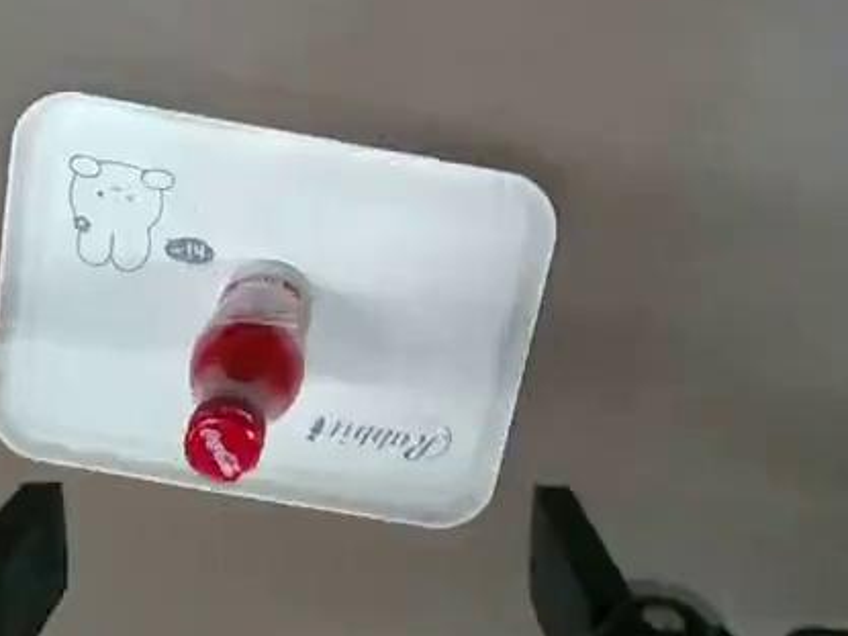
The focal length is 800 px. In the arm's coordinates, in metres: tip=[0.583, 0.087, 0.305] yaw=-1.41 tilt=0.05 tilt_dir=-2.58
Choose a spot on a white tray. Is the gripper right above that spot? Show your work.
White tray: pixel (107, 414)
Where the gripper would land: (329, 238)
Error right in the image ~ -0.136 m
Error up in the image ~ -0.108 m
Image right, in the arm's axes = (cos(yaw), sin(yaw)) = (cos(-1.41), sin(-1.41)) = (0.160, -0.987)
Image up, in the arm's axes = (-sin(yaw), cos(yaw)) = (0.987, 0.160)
Move = error right * image right + error up * image up = -0.136 * (0.160, -0.987) + (-0.108) * (0.987, 0.160) = (-0.128, 0.117) m
New position = tip + move = (0.583, 0.087) + (-0.128, 0.117) = (0.455, 0.204) m
Length of the move = sqrt((-0.128)**2 + 0.117**2) = 0.173 m
Lined up (within 0.02 m)? 0.173 >= 0.02, so no
